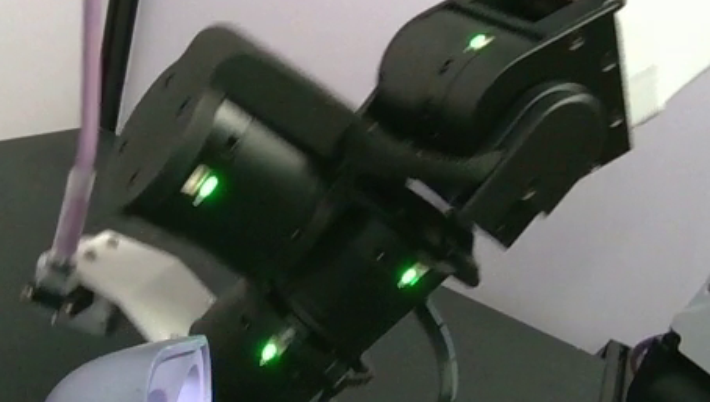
Input: quick q: the spot at pixel (286,244) under 0.4 m from the cam? (yes/no)
Output: Yes
Input: Please determine whether the spot at pixel (219,179) is closer to the camera than the spot at pixel (566,321). (yes/no)
Output: Yes
Input: What's the distance to the spot at pixel (316,99) from the camera position? A rough figure will do.
Output: 0.21 m
